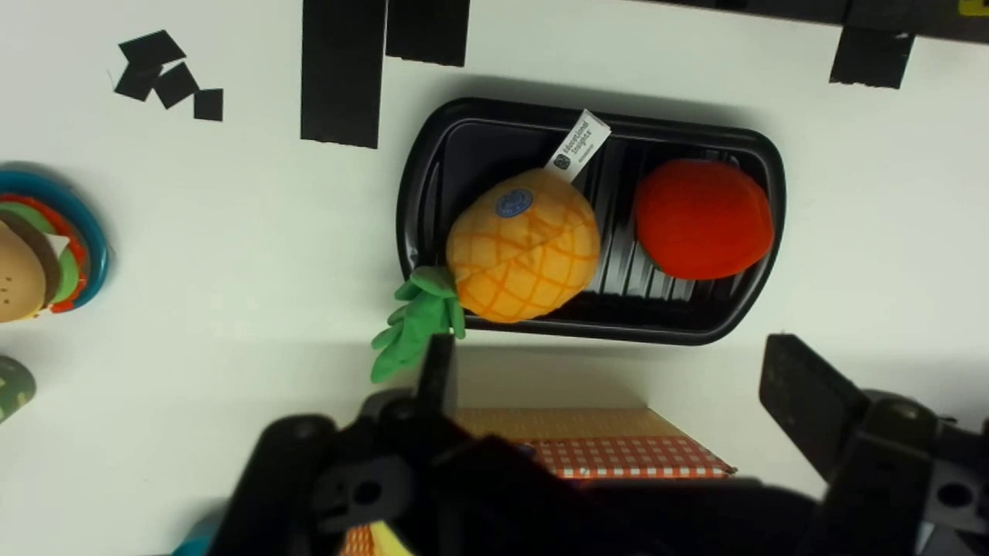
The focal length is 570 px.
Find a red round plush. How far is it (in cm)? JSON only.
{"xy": [702, 219], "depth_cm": 33.3}
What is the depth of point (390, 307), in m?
0.42
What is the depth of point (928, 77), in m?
0.38
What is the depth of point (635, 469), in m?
0.36
